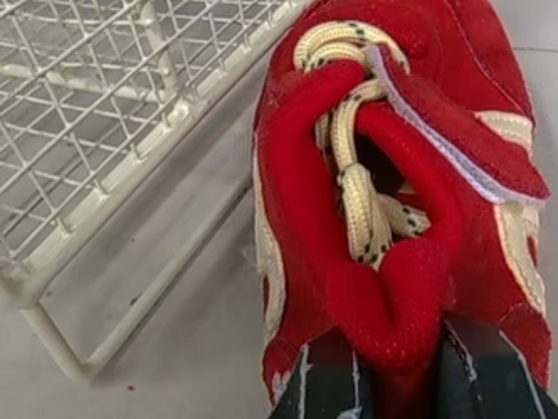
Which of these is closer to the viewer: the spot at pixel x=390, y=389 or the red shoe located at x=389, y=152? the spot at pixel x=390, y=389
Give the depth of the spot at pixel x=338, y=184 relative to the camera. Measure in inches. 4.5 inches
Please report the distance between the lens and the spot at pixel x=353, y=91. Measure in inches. 4.7 inches
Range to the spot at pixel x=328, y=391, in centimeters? 7.1 centimeters
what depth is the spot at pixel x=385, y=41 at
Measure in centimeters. 13.6 centimeters
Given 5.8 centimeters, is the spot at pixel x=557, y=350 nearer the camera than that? no
